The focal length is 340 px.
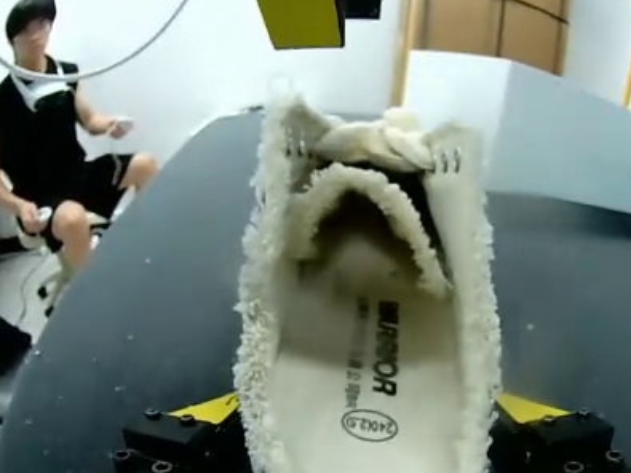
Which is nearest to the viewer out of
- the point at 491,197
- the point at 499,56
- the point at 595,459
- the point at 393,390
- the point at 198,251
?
the point at 595,459

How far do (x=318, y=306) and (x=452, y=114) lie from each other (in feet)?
1.168

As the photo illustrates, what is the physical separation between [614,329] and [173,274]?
28.3 centimetres

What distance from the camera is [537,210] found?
0.288 meters

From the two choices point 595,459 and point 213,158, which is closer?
point 595,459

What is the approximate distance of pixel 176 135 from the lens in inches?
58.57

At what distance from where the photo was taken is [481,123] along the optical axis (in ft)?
1.026

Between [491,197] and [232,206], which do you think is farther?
[491,197]

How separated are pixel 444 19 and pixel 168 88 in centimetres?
123.3

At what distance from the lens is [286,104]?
10.9 cm

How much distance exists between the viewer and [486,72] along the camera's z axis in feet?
0.959

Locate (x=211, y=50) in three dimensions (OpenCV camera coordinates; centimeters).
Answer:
(-49.2, -83.7, 131.0)

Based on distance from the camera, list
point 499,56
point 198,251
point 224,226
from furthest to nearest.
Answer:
1. point 499,56
2. point 224,226
3. point 198,251

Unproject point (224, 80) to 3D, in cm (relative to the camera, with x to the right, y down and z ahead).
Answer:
(-42.8, -70.1, 137.7)

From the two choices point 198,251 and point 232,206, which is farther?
point 232,206

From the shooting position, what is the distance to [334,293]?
0.135 m

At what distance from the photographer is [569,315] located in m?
0.160

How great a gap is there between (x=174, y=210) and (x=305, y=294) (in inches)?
7.45

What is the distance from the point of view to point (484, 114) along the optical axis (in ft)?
1.002

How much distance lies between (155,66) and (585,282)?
1718 millimetres

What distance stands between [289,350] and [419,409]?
4.8 centimetres

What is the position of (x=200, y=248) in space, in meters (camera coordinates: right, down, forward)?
(-0.079, 0.007, 0.223)

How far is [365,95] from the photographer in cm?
137.9
